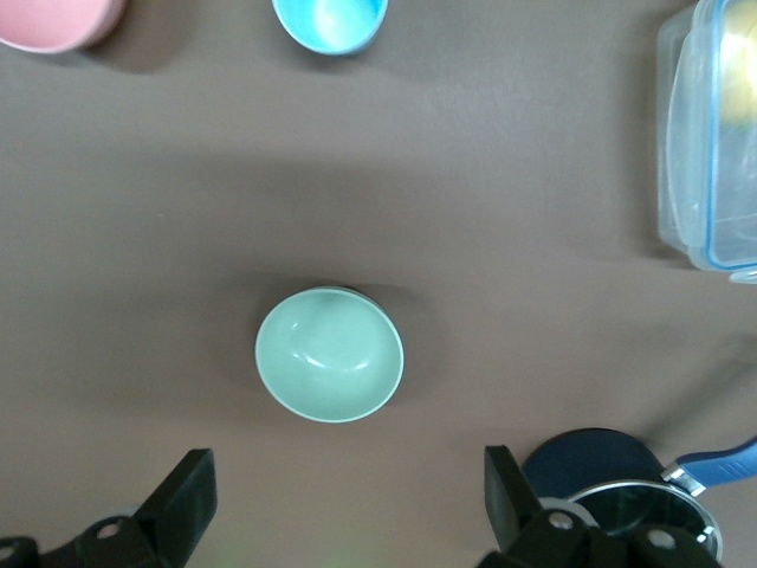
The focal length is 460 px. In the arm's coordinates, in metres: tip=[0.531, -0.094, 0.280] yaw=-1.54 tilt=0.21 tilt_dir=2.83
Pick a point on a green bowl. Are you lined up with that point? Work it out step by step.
Green bowl: pixel (329, 357)
Going straight down, the gripper lands at: (387, 255)
Gap right in the picture ≈ -0.059 m
Gap up in the picture ≈ -0.104 m
Picture right, in the arm's axes = (cos(yaw), sin(yaw)) = (cos(-1.54), sin(-1.54)) = (0.031, -1.000)
Picture up, in the arm's axes = (-sin(yaw), cos(yaw)) = (1.000, 0.031)
Move = gap right * picture right + gap up * picture up = -0.059 * (0.031, -1.000) + (-0.104) * (1.000, 0.031) = (-0.106, 0.056) m
New position = tip + move = (0.531, -0.094) + (-0.106, 0.056) = (0.425, -0.038) m
Length of the move = sqrt((-0.106)^2 + 0.056^2) = 0.120 m
Lined up (within 0.02 m)? 0.120 >= 0.02, so no
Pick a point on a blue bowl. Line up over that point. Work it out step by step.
Blue bowl: pixel (329, 26)
Going straight down, the gripper lands at: (387, 255)
Gap right in the picture ≈ -0.045 m
Gap up in the picture ≈ 0.193 m
Picture right, in the arm's axes = (cos(yaw), sin(yaw)) = (cos(-1.54), sin(-1.54)) = (0.031, -1.000)
Picture up, in the arm's axes = (-sin(yaw), cos(yaw)) = (1.000, 0.031)
Move = gap right * picture right + gap up * picture up = -0.045 * (0.031, -1.000) + 0.193 * (1.000, 0.031) = (0.192, 0.051) m
New position = tip + move = (0.531, -0.094) + (0.192, 0.051) = (0.723, -0.043) m
Length of the move = sqrt(0.192^2 + 0.051^2) = 0.199 m
Already lined up (within 0.02 m)? 0.199 >= 0.02, so no
